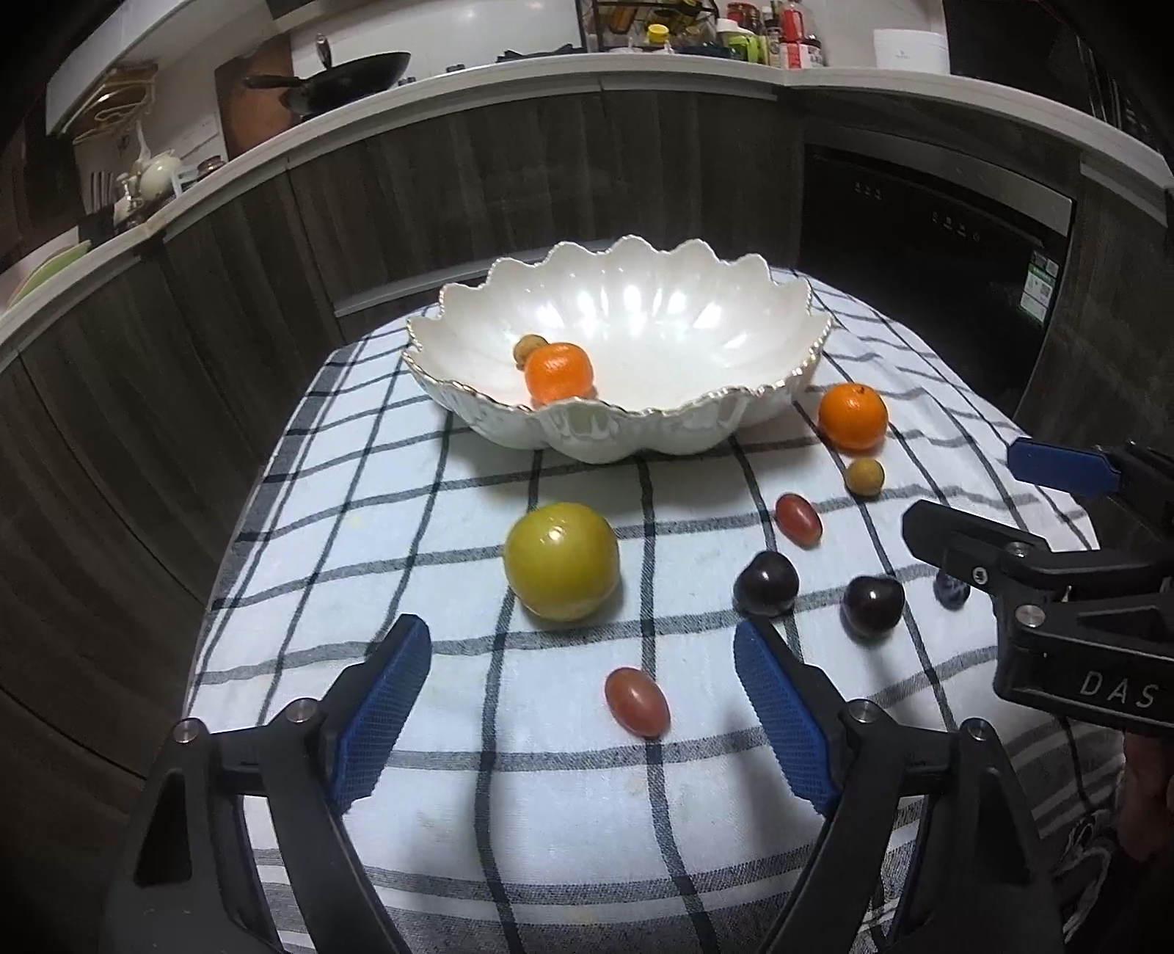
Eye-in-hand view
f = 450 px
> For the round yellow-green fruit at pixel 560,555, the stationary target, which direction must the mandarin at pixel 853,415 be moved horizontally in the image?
Left
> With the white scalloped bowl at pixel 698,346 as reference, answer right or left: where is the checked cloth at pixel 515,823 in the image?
Left
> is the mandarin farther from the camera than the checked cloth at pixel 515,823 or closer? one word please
Farther
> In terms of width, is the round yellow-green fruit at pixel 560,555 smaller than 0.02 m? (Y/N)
N
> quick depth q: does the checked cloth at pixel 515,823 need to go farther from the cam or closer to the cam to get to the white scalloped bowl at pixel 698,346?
Farther
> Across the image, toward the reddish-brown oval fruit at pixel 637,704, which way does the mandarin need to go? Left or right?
Left
